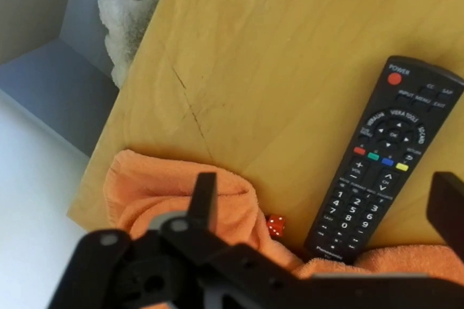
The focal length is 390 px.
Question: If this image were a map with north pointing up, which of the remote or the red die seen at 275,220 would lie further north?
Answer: the remote

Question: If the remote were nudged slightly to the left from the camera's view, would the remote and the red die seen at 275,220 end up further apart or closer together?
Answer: closer together

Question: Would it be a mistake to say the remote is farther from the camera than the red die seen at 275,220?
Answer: yes

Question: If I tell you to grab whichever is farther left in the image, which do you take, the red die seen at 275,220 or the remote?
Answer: the red die

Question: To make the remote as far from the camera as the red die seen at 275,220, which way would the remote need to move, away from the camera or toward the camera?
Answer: away from the camera

